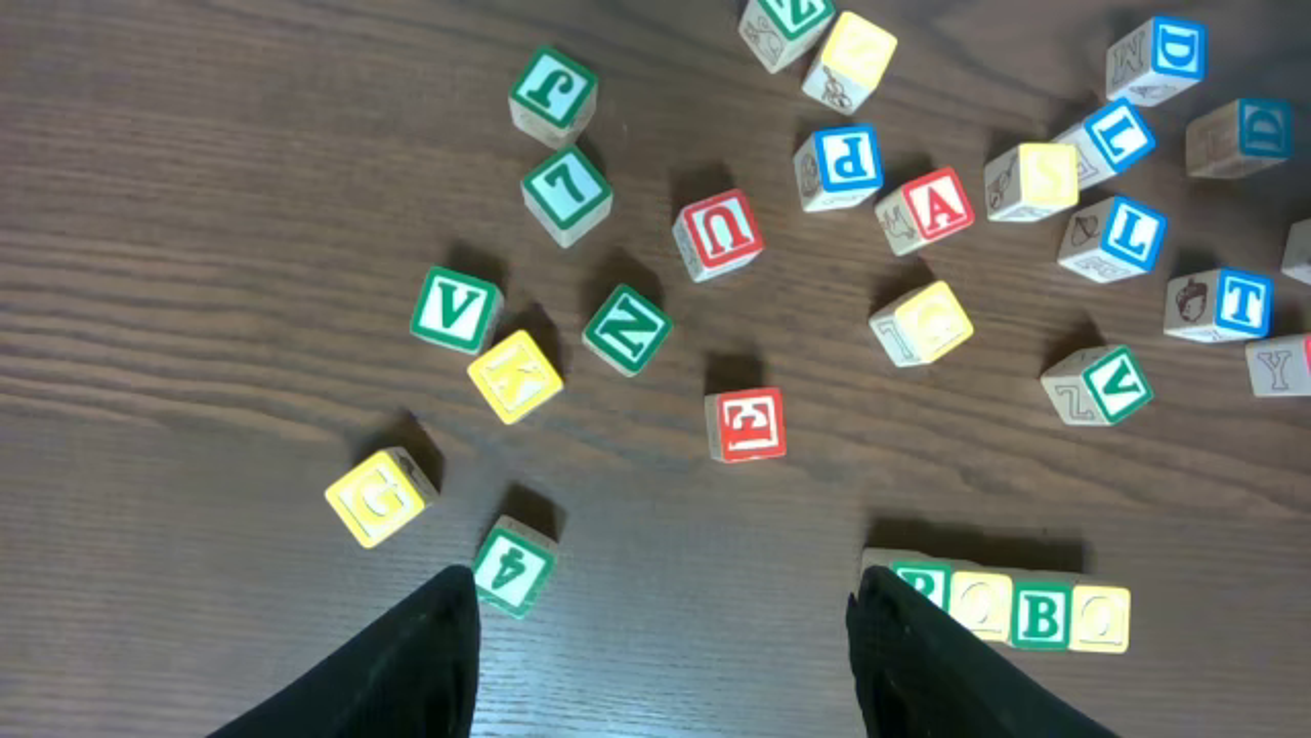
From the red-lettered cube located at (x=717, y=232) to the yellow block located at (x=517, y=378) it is 109 mm.
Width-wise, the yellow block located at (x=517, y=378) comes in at 30 mm.
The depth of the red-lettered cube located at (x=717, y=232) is 299 mm.
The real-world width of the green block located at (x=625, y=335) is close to 30 mm.
